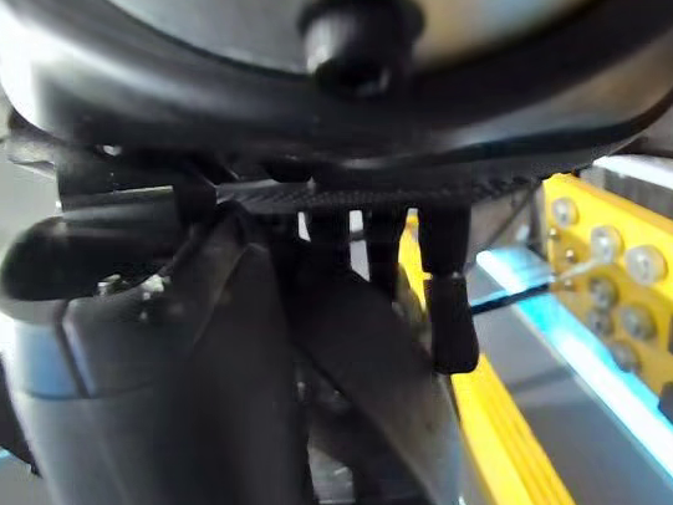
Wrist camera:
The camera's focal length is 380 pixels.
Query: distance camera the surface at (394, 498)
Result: About 91 millimetres.
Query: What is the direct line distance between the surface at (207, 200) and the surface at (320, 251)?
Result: The distance is about 42 millimetres.
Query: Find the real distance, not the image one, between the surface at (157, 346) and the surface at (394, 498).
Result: Roughly 71 millimetres in a straight line.
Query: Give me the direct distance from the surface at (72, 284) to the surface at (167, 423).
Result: Roughly 32 millimetres in a straight line.
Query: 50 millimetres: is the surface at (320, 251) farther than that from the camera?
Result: Yes.
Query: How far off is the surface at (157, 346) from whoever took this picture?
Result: I'd say 55 millimetres.
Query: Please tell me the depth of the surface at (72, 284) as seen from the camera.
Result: About 67 millimetres from the camera.
